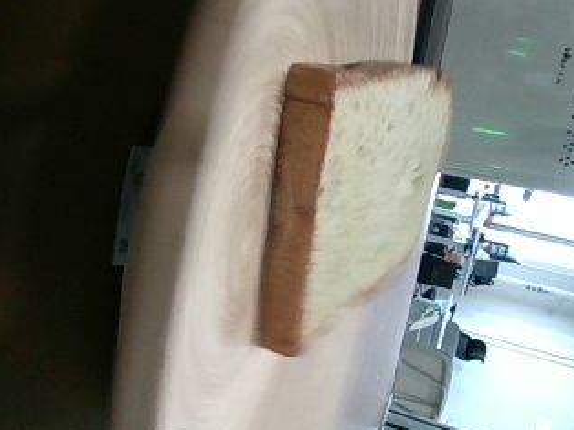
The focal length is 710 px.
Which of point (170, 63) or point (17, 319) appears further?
point (170, 63)

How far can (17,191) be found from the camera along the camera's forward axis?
147 millimetres

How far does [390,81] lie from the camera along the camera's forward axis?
35.0cm

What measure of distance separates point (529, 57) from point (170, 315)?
55.5cm

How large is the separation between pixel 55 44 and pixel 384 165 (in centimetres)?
24.7

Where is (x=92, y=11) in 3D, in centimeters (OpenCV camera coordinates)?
(-4.5, -4.7, 16.0)

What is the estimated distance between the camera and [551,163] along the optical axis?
2.193 feet

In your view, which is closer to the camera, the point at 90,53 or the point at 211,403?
the point at 90,53

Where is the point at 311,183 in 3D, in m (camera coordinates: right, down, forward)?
(0.010, -0.014, 0.324)

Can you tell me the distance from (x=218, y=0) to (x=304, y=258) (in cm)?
19.7

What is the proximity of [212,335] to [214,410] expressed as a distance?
0.135ft

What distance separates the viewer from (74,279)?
0.178 metres

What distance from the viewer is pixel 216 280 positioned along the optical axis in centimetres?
26.8

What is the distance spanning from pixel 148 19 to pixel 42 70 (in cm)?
4.8

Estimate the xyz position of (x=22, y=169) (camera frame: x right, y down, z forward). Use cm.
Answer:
(-5.7, -1.0, 14.8)

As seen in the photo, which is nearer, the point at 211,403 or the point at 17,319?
the point at 17,319

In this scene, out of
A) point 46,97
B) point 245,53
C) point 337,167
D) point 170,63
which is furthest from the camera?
point 337,167

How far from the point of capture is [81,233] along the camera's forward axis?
177 mm

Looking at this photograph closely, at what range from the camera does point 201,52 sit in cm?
14.6

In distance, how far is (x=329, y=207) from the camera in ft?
1.093

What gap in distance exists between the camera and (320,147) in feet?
1.039

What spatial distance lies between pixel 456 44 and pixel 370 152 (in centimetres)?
32.2

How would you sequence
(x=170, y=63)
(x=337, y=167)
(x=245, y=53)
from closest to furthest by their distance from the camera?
(x=170, y=63) < (x=245, y=53) < (x=337, y=167)
